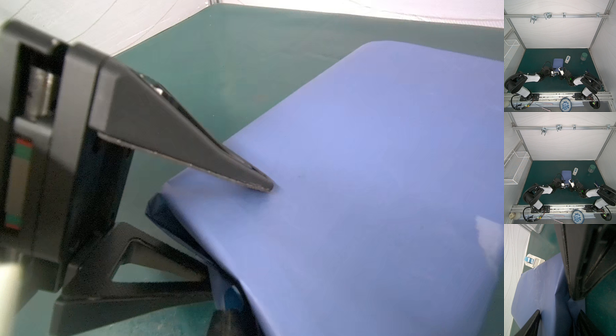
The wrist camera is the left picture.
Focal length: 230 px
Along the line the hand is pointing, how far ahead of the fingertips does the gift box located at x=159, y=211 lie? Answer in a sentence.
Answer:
Measured along the approach axis, the fingertips are short of the gift box located at x=159, y=211 by 2.1 inches.
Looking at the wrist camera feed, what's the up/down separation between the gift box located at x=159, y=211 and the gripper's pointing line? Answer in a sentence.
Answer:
The up/down move of the end effector in its own frame that lines it up with the gift box located at x=159, y=211 is 0.7 inches up.
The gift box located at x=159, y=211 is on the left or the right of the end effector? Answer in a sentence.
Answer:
To grasp the gift box located at x=159, y=211, the jaws have to slide left.
